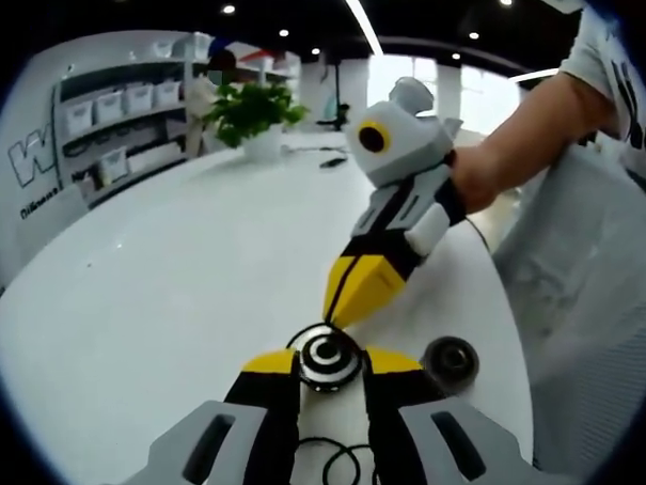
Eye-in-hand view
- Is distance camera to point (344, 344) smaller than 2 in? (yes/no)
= no
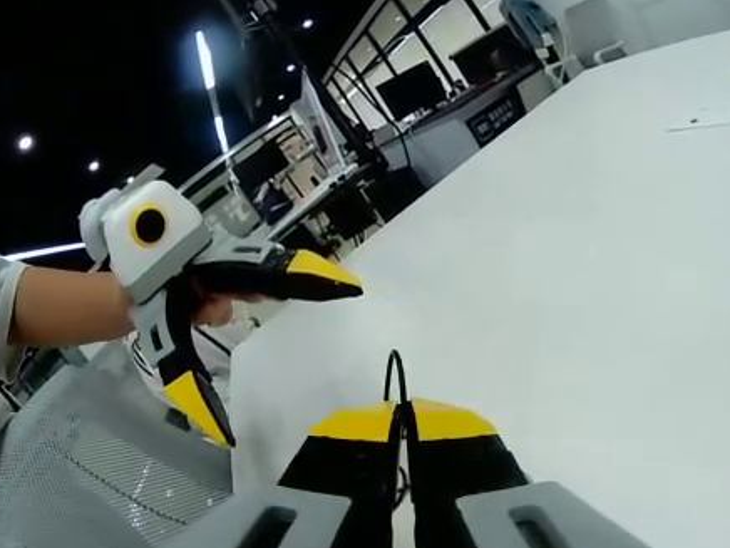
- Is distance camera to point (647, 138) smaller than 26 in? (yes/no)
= yes
